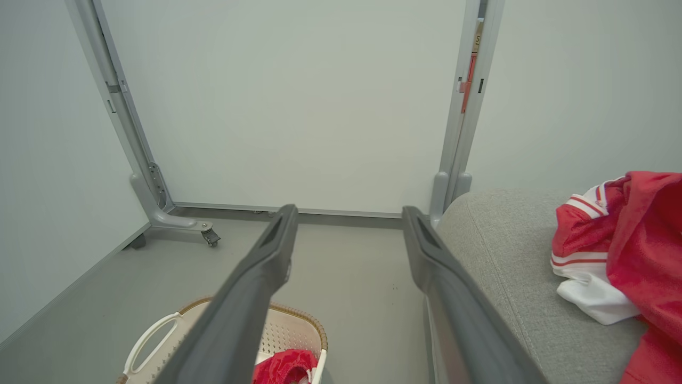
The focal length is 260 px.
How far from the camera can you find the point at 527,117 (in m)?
0.675

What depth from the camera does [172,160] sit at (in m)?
0.878

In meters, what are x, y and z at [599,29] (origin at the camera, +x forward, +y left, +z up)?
(0.562, -0.596, 0.372)

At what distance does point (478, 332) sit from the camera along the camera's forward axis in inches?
2.32

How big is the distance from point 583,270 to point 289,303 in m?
0.591

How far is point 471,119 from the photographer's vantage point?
0.699 metres

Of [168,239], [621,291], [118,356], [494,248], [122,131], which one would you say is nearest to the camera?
[621,291]

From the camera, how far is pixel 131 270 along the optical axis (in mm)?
781

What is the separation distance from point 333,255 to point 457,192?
0.422 m

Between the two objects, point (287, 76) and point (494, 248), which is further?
point (287, 76)

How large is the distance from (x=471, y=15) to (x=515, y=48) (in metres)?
0.132

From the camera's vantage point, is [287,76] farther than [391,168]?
No

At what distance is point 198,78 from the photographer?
28.94 inches

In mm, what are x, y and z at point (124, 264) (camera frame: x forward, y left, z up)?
(803, 680, -230)

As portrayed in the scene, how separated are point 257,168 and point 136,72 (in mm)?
442

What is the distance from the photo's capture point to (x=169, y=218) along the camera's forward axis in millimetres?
842

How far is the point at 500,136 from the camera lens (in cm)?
70.8

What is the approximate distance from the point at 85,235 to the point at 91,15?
570 millimetres

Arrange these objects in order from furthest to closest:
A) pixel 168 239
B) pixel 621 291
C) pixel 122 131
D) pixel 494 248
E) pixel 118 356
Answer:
pixel 168 239, pixel 122 131, pixel 118 356, pixel 494 248, pixel 621 291

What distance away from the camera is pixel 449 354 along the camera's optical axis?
0.063 m

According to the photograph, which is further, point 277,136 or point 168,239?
point 168,239

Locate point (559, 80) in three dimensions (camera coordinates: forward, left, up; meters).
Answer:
(0.623, -0.543, 0.274)

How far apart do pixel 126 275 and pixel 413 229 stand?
0.975 m
